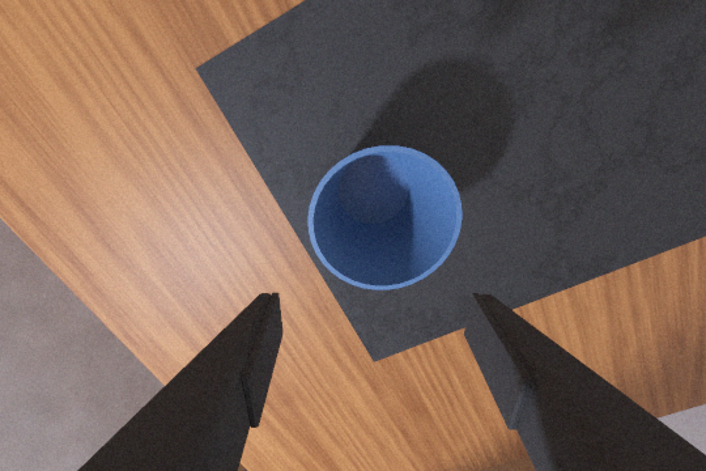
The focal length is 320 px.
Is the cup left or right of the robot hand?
right

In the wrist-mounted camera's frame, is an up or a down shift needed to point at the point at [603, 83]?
up

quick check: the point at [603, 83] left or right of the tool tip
right

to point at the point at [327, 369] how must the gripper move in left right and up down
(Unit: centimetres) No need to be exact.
left 3, then down 20

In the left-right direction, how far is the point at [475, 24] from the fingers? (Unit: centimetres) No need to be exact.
right 7

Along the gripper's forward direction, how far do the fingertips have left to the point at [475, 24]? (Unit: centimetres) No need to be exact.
16

